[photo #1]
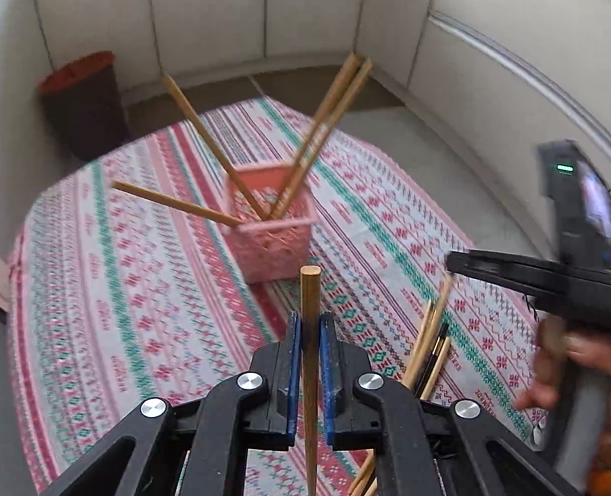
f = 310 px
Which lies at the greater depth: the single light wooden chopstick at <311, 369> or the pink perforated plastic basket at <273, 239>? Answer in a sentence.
That would be the pink perforated plastic basket.
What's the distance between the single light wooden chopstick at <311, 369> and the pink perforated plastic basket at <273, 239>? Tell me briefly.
Roughly 6.3 in.
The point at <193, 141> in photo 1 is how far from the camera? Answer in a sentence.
I'd say 17.4 in.
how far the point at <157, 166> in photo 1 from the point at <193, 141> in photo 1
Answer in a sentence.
It comes to 2.7 in.
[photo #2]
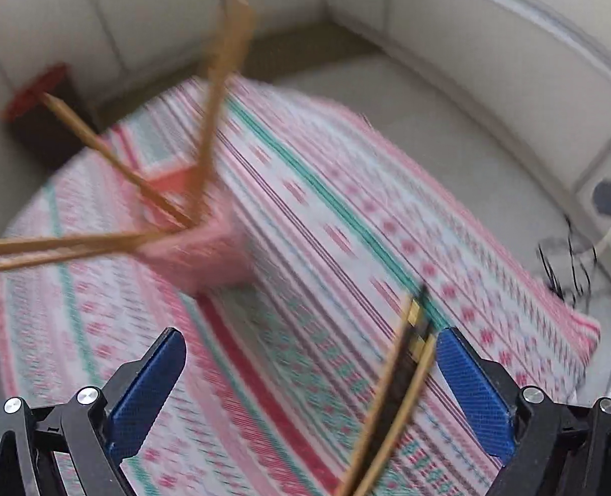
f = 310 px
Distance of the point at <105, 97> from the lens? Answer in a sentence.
It's about 34.4 in away.
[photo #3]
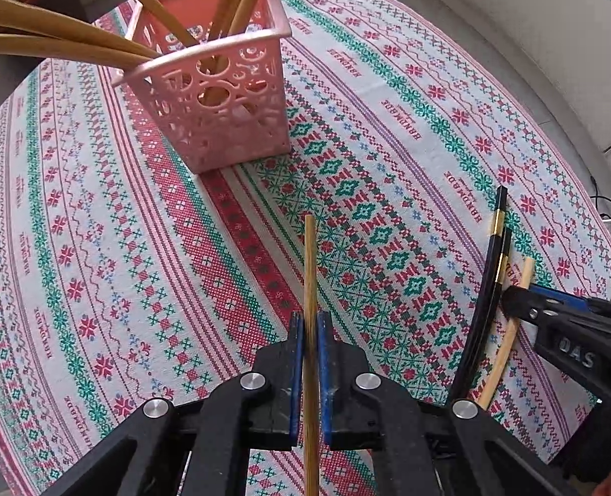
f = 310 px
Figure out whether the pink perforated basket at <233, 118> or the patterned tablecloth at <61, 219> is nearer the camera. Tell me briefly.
Should be the pink perforated basket.
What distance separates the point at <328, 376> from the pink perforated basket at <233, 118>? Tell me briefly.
Looks like 5.2 in.
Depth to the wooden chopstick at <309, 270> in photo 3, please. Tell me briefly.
Estimated at 5.2 in.
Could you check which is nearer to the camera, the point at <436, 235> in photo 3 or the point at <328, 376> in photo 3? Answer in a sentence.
That would be the point at <328, 376> in photo 3.
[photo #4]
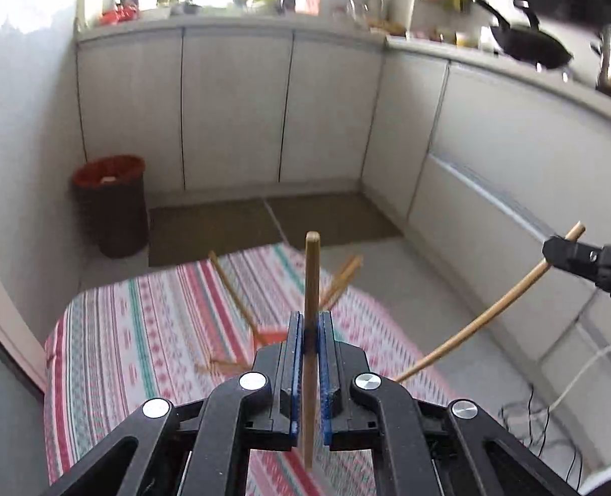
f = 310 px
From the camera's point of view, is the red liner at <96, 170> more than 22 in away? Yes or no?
yes
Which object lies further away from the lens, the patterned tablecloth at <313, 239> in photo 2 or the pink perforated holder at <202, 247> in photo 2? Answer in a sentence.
I'd go with the patterned tablecloth.
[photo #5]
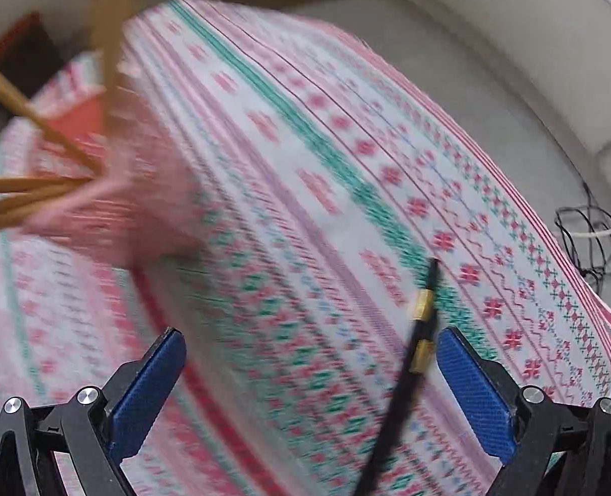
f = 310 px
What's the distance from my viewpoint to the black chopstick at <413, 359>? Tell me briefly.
Approximately 6.8 in.
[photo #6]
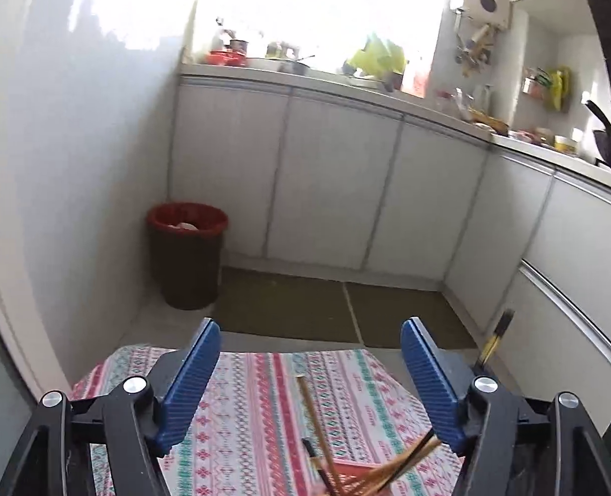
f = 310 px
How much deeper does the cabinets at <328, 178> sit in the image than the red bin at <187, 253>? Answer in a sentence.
The cabinets at <328, 178> sit 8.3 in further back.
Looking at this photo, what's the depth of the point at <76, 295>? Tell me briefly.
21.1 in from the camera.
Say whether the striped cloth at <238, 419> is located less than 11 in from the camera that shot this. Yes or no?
no
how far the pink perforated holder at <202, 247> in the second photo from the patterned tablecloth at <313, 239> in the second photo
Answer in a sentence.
That's roughly 5.0 in.
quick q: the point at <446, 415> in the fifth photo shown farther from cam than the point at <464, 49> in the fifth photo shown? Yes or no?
no
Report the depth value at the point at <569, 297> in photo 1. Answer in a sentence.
The point at <569, 297> in photo 1 sits about 4.6 in away.
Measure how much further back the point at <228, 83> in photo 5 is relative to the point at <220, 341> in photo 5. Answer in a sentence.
It's 2.4 in deeper.
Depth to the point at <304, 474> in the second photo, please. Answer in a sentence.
That's 7.9 in.
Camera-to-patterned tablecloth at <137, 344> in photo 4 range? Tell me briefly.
Roughly 17.0 in from the viewpoint.
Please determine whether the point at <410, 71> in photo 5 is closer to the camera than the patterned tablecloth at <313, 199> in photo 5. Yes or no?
no
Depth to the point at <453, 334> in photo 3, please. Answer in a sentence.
I'd say 6.6 in.
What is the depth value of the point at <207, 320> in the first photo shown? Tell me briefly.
Looks like 11.8 in.
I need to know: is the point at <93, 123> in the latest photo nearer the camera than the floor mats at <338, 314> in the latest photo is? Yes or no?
yes
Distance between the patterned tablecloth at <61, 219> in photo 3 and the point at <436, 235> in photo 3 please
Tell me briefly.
Approximately 10.8 in.
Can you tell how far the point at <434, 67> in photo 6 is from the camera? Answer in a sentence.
It's 54.9 in away.
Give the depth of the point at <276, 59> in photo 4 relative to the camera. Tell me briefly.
About 39.3 in from the camera.
